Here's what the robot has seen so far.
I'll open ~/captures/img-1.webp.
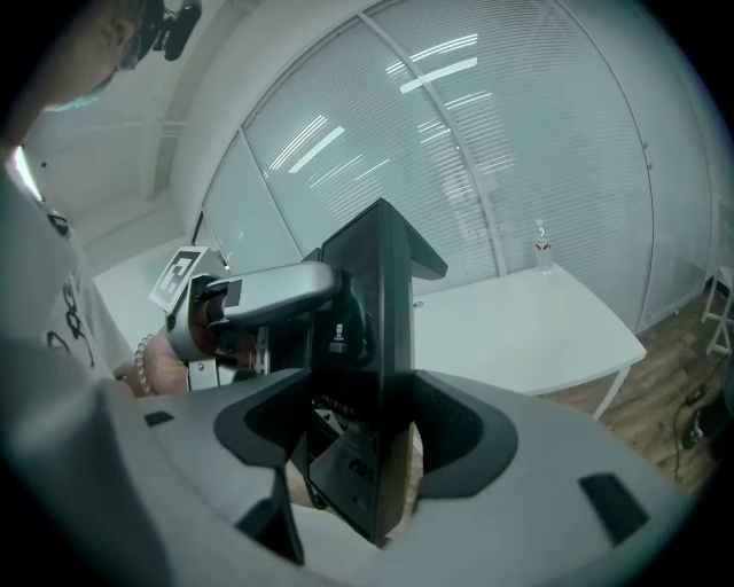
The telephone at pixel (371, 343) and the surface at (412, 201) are 85 cm apart.
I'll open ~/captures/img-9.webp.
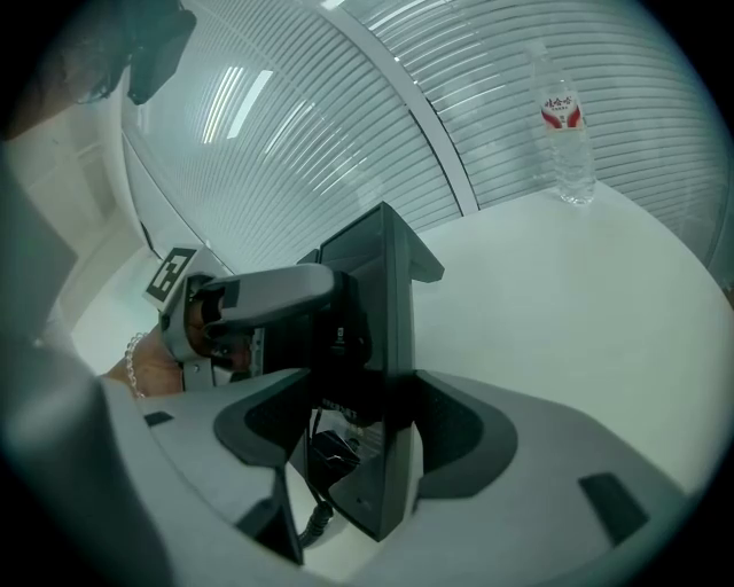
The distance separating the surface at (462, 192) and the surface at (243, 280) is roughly 37 cm.
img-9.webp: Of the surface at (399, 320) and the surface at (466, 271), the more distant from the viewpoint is the surface at (466, 271).
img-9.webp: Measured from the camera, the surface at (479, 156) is 25 cm away.
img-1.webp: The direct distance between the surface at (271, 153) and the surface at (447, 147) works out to 107 cm.
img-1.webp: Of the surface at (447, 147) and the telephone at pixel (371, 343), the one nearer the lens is the telephone at pixel (371, 343).
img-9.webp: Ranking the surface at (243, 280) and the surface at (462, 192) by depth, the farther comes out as the surface at (462, 192).
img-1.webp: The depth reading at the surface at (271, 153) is 88 cm.
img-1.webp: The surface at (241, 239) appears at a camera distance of 134 cm.
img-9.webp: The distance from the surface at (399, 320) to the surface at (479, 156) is 36 cm.
